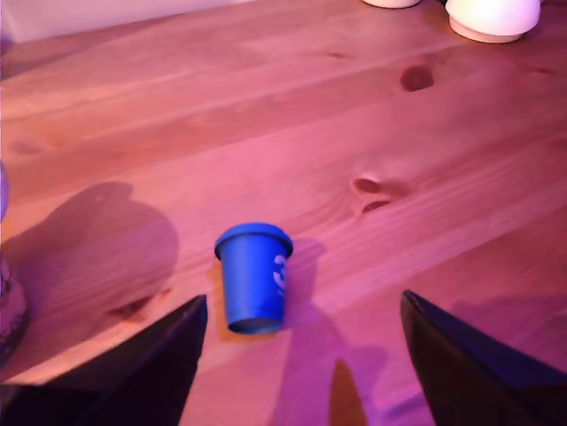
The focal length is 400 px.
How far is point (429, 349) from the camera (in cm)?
10.8
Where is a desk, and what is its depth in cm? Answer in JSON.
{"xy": [460, 160], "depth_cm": 26.4}
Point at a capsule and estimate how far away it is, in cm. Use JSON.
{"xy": [253, 277], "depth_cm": 17.0}
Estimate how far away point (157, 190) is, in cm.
24.4
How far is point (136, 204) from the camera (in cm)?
23.5
